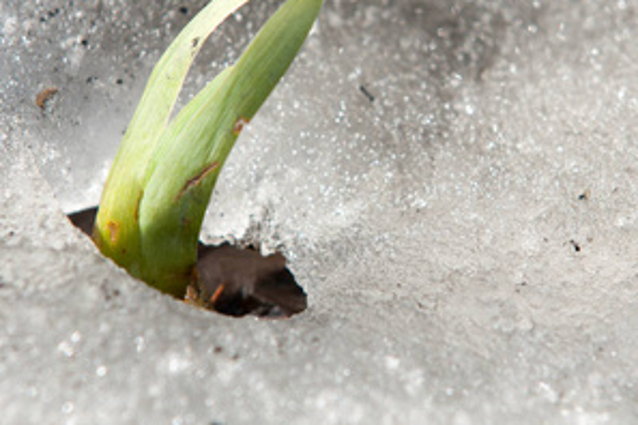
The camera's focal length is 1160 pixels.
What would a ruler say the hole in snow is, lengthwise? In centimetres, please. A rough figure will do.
about 6 centimeters
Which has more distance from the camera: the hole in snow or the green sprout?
the hole in snow
